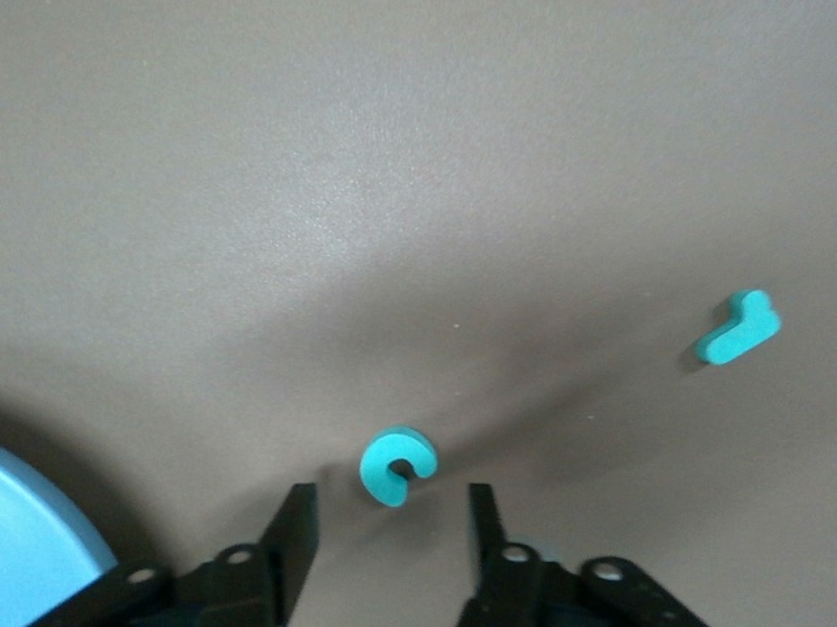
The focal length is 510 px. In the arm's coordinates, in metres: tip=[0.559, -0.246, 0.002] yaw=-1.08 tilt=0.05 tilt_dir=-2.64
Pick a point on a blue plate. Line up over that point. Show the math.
Blue plate: pixel (35, 578)
Spot straight below the gripper: (392, 500)
Gap right in the picture ≈ -0.120 m
Gap up in the picture ≈ -0.022 m
Picture right, in the arm's axes = (cos(yaw), sin(yaw)) = (cos(-1.08), sin(-1.08)) = (0.471, -0.882)
Picture up, in the arm's axes = (-sin(yaw), cos(yaw)) = (0.882, 0.471)
Move = gap right · picture right + gap up · picture up = -0.120 · (0.471, -0.882) + (-0.022) · (0.882, 0.471) = (-0.076, 0.095) m
Target = tip + move = (0.559, -0.246) + (-0.076, 0.095) = (0.483, -0.151) m
Length of the move = √((-0.076)² + 0.095²) = 0.122 m
Already lined up (within 0.02 m)? 0.122 ≥ 0.02, so no
